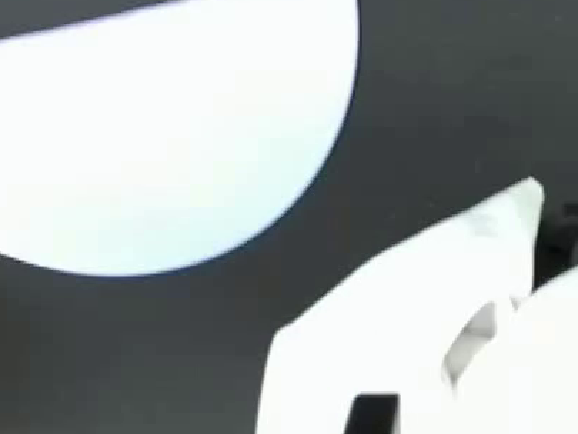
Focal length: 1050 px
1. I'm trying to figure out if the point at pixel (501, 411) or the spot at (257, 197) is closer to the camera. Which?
the point at pixel (501, 411)
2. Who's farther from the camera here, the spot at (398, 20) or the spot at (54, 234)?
the spot at (54, 234)
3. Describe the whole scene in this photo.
A dark grey surface fills the background, with a bright white shape with a curved lower edge at the upper left. Another bright white, angular shape reaches in from the lower right, with small black parts beside it. The white areas are so overexposed that little detail shows.
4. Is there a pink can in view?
No, there is no pink can in view.
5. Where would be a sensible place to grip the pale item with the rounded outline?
By its curved edge.
